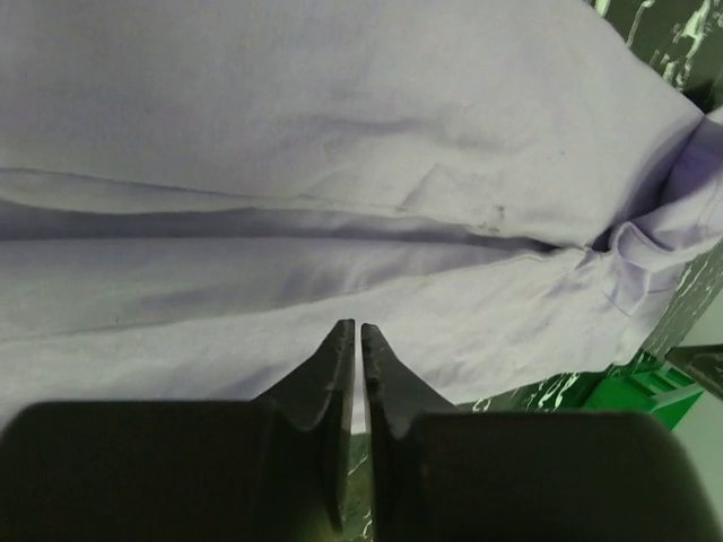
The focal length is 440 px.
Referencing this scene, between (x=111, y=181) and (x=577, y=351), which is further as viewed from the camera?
(x=577, y=351)

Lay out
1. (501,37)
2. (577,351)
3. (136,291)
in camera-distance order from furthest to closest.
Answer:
(577,351) > (501,37) > (136,291)

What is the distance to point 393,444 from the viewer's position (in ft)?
0.14

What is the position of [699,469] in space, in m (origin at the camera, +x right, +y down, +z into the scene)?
(0.574, 0.331, 0.744)

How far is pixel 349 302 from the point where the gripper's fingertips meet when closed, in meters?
0.04

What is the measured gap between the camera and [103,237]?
0.379 feet

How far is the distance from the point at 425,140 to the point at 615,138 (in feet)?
0.48

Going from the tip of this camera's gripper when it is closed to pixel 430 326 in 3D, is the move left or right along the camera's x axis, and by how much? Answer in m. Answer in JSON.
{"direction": "right", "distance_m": 0.038}

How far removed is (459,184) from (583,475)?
0.528 feet

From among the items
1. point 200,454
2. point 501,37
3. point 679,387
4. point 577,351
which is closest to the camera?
point 200,454

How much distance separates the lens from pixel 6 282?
104 millimetres

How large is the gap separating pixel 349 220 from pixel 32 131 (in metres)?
0.10

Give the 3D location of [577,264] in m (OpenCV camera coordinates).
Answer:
(0.143, -0.007, 0.291)

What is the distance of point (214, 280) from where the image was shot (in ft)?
0.44

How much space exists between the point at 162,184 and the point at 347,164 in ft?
0.19

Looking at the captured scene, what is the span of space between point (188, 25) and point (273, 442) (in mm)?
102

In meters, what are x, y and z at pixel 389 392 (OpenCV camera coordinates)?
(0.005, 0.023, 0.085)

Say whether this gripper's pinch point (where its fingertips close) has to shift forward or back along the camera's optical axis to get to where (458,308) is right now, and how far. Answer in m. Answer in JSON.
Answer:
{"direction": "forward", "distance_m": 0.093}

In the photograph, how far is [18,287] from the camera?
4.16 inches

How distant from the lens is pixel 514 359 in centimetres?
31.5

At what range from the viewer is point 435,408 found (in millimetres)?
76

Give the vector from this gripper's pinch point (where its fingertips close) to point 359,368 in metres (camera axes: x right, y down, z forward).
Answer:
(0.000, 0.025, 0.058)

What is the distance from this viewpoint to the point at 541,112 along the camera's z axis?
19.3 cm

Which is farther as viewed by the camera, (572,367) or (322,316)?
(572,367)

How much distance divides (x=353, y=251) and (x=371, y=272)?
1.2cm

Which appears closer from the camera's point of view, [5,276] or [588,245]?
[5,276]

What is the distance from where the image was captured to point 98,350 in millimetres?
134
